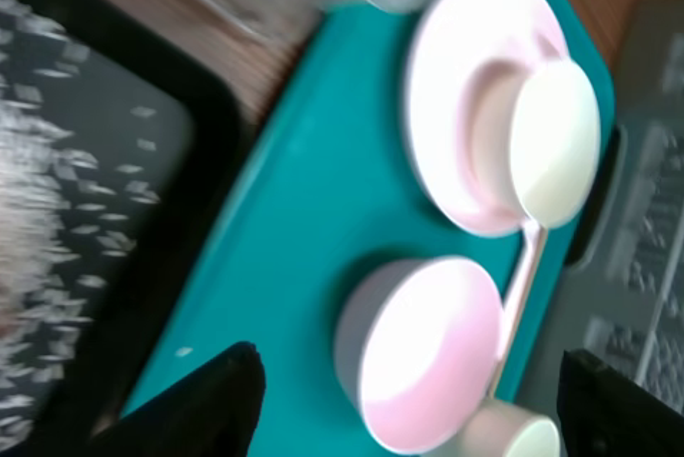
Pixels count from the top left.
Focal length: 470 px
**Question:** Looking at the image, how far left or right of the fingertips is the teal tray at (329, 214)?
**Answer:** Just about 1.9 inches to the left.

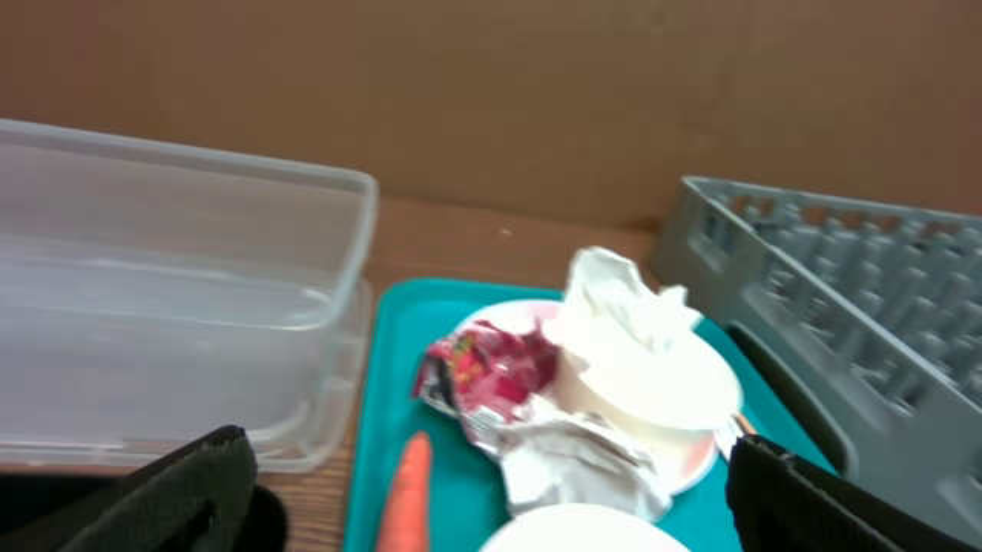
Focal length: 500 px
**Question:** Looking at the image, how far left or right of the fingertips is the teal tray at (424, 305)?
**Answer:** Just about 2.2 inches to the left.

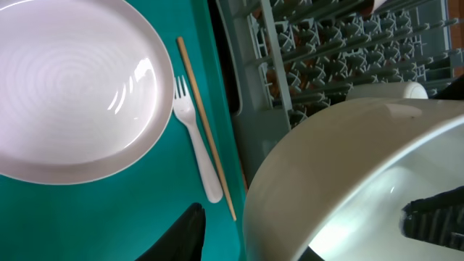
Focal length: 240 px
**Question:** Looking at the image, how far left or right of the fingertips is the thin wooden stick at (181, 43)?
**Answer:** Just about 2.3 inches to the left.

